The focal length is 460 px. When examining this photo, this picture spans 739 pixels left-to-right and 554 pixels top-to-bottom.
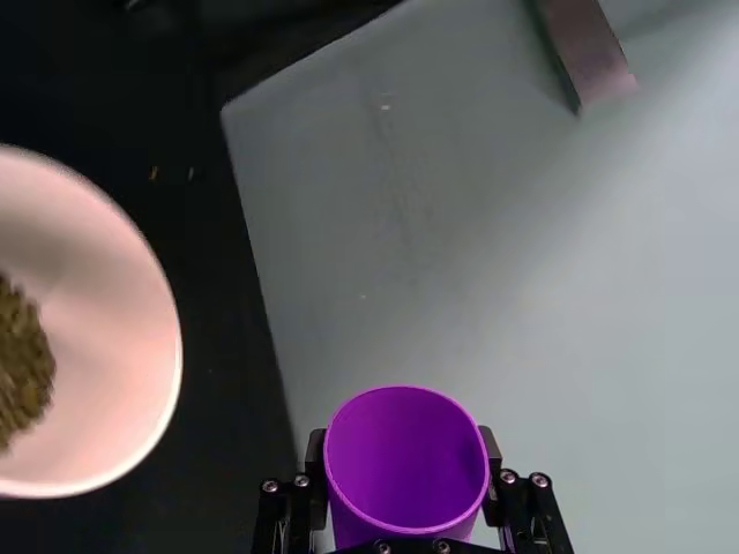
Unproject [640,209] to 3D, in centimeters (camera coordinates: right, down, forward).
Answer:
(42.2, -10.6, 70.2)

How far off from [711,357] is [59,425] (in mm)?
775

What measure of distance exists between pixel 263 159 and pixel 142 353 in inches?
28.16

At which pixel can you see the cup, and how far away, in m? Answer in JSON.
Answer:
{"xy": [404, 463], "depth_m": 0.167}

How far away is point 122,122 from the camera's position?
0.376 meters

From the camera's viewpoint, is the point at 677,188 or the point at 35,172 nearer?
the point at 35,172

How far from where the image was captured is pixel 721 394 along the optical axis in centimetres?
63.9

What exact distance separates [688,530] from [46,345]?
0.793 metres

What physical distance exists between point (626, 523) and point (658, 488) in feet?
0.223

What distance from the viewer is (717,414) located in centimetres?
63.6

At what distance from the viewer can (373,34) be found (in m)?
0.862

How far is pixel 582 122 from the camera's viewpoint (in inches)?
29.26

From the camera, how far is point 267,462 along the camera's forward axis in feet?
1.384

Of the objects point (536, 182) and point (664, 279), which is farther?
point (536, 182)

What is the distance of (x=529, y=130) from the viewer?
2.502 ft

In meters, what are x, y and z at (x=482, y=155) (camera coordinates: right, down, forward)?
(0.194, -0.210, 0.776)

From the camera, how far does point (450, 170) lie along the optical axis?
786mm

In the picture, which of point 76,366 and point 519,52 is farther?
point 519,52
